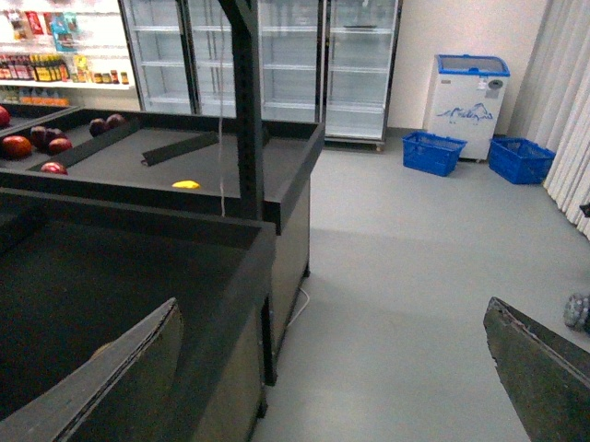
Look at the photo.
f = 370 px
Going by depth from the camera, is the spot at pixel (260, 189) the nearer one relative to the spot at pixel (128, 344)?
no

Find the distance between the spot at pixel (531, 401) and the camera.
The camera is 8.3 cm from the spot at pixel (531, 401).

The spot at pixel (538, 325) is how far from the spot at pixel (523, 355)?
Best guess: 0.8 cm.

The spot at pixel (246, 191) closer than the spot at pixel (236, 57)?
no

